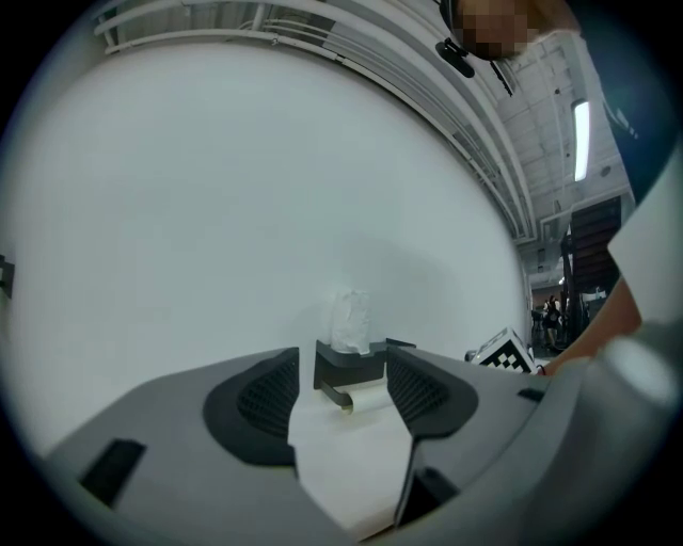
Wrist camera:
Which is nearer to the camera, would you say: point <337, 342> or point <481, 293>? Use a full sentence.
Between point <337, 342> and point <481, 293>, the one that comes first in depth is point <337, 342>.
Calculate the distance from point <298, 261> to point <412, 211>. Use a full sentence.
The vector from point <298, 261> to point <412, 211> has a length of 16.6 inches.
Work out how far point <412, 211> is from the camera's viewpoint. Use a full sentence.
Measured from the camera, point <412, 211> is 19.6 inches away.
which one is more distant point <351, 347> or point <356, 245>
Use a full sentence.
Measured from the camera, the farther of point <351, 347> and point <356, 245> is point <356, 245>.
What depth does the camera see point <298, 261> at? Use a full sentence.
The image puts point <298, 261> at a depth of 11.6 inches.
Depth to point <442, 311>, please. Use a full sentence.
Point <442, 311> lies at roughly 18.9 inches from the camera.
